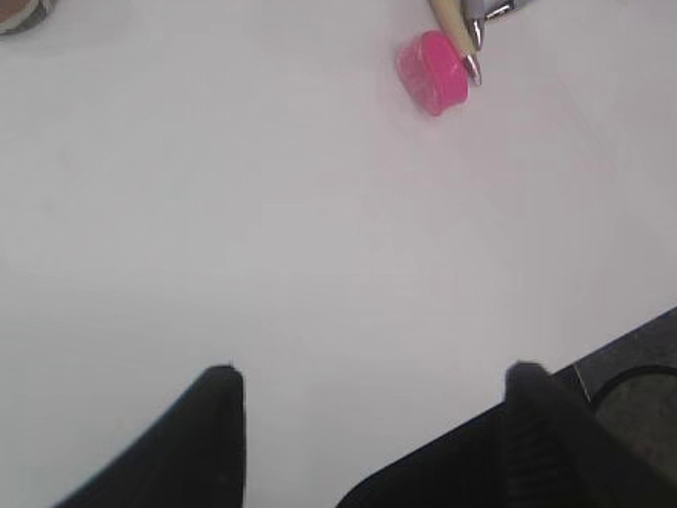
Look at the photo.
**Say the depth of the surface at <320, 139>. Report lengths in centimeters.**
Depth: 37.5 cm.

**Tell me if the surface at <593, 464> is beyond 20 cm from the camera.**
no

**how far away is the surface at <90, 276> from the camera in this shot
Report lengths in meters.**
Roughly 0.350 m from the viewpoint.

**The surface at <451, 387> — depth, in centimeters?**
Depth: 38.7 cm.

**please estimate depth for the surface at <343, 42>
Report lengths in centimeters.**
That's 38.0 cm.

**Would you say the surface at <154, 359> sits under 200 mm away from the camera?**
no

